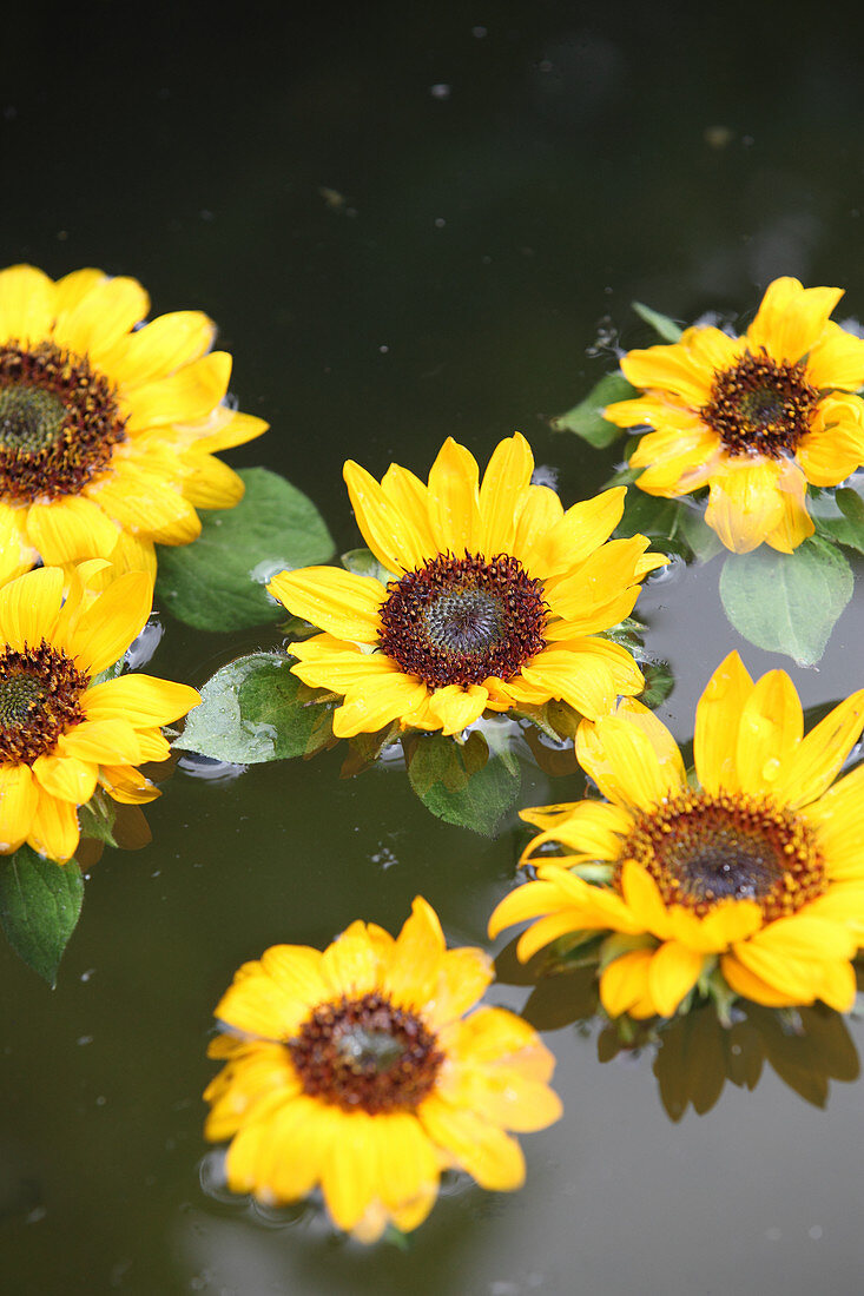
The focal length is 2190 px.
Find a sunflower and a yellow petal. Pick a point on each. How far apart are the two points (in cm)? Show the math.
Sunflower: pixel (469, 596), depth ≈ 58.7 cm
Yellow petal: pixel (720, 726), depth ≈ 55.6 cm
Gap in the image plane ≈ 7.2 cm
Depth gap = 58.7 - 55.6 = 3.1 cm
Total distance = √(gap in the image plane² + depth gap²) = √(7.2² + 3.1²) = 7.8 cm
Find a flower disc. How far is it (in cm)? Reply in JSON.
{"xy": [727, 852], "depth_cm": 53.6}
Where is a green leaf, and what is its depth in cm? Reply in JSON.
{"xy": [242, 556], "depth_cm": 63.6}
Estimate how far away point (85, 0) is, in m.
0.79
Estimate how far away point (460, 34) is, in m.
0.79
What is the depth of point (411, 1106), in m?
0.50
